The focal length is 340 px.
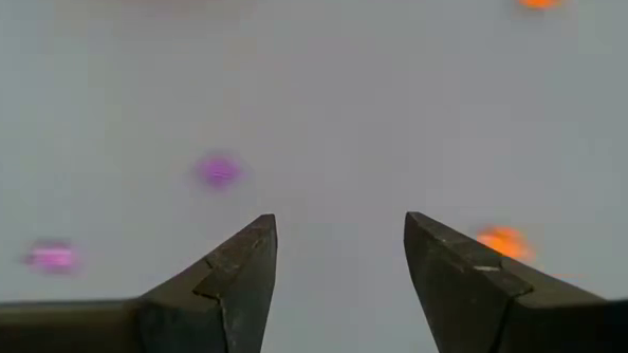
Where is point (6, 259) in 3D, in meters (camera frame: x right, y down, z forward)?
(-0.202, 0.055, 0.217)

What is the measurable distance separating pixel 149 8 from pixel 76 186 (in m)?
0.134

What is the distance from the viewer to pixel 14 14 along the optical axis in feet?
0.770

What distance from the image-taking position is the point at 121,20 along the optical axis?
237mm

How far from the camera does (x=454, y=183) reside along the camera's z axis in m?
0.233

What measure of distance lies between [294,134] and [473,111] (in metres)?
0.124

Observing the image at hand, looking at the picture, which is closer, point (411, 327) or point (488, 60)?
point (411, 327)

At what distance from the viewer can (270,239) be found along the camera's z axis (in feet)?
0.301

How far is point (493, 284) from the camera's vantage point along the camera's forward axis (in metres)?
0.063

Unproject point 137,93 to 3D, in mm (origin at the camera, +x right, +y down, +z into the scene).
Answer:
(-122, -57, 232)

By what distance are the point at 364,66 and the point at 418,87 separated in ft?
0.132

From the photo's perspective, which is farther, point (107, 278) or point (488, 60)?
point (488, 60)

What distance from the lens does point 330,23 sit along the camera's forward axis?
0.241m

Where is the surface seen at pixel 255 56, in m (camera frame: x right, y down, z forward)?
(-0.041, -0.084, 0.237)

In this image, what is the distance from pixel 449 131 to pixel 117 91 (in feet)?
0.756

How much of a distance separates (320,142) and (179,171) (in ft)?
0.319

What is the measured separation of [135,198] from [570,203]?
0.958ft

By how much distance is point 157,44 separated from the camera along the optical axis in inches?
9.28

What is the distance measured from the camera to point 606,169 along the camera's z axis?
237 millimetres

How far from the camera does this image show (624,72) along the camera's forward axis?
24.5cm
